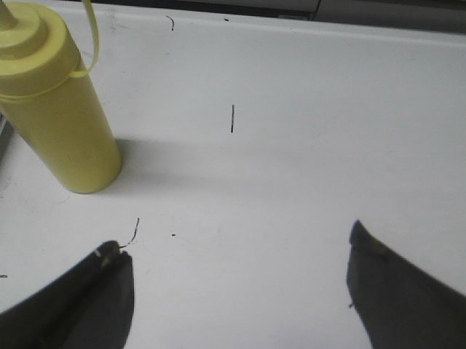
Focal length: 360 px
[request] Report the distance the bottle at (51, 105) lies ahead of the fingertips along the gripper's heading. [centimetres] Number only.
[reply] 13.2
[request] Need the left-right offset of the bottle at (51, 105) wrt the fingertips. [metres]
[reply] 0.119 to the left
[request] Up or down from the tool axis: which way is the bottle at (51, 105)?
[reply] up
